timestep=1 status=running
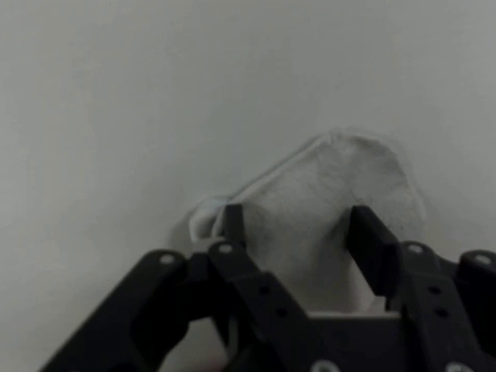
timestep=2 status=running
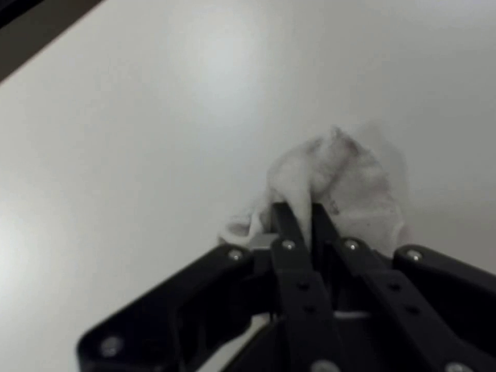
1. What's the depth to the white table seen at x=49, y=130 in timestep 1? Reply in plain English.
Approximately 15.4 cm.
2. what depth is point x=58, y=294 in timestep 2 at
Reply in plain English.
Close to 20.2 cm.
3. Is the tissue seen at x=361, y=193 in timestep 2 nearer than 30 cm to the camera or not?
Yes
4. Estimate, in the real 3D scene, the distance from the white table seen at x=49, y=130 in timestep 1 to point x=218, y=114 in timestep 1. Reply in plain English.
approx 7.1 cm
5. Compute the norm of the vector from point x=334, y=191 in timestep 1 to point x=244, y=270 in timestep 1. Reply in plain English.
Roughly 7.4 cm in a straight line.
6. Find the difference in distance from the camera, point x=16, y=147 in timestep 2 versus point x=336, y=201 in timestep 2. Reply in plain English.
Roughly 3.7 cm farther from the camera.
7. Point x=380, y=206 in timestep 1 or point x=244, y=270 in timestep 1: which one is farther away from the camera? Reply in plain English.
Point x=380, y=206 in timestep 1 is further away.
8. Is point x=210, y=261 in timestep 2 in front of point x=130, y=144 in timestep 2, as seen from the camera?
Yes
